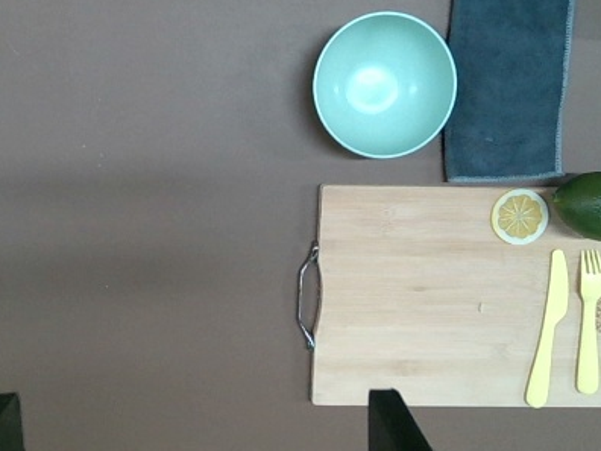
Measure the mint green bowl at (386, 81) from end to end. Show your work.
Actual span ≈ 13.5 cm
Edges: (384, 11), (384, 157)
Span in pixels = 157 - 11 = 146 px
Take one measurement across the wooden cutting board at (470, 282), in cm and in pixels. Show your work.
Actual span ≈ 23.5 cm
Edges: (469, 405), (472, 188)
Span in pixels = √((472 - 469)² + (405 - 188)²) = 217 px
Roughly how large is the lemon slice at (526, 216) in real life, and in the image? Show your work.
Actual span ≈ 5.8 cm
Edges: (492, 216), (548, 216)
Span in pixels = 548 - 492 = 56 px
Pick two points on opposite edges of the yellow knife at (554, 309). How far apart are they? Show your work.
Actual span ≈ 16.8 cm
Edges: (536, 407), (564, 255)
Span in pixels = √((564 - 536)² + (407 - 255)²) = 155 px
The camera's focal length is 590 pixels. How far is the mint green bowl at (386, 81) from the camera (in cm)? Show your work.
Distance = focal length · actual span / span in pixels = 590 · 13.5 / 146 = 54.6 cm
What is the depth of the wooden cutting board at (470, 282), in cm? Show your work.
Distance = focal length · actual span / span in pixels = 590 · 23.5 / 217 = 63.9 cm
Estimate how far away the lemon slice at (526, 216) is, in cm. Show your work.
Distance = focal length · actual span / span in pixels = 590 · 5.8 / 56 = 61.1 cm
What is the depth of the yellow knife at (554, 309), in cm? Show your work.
Distance = focal length · actual span / span in pixels = 590 · 16.8 / 155 = 63.9 cm
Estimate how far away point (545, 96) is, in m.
0.592
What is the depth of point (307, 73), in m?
0.588
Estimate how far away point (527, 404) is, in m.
0.630
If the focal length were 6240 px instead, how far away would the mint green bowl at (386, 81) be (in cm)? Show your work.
Distance = focal length · actual span / span in pixels = 6240 · 13.5 / 146 = 577.0 cm
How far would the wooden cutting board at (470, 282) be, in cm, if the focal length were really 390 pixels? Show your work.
Distance = focal length · actual span / span in pixels = 390 · 23.5 / 217 = 42.2 cm
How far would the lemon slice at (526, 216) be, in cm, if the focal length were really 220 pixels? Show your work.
Distance = focal length · actual span / span in pixels = 220 · 5.8 / 56 = 22.8 cm
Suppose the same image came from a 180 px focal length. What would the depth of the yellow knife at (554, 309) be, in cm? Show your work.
Distance = focal length · actual span / span in pixels = 180 · 16.8 / 155 = 19.5 cm
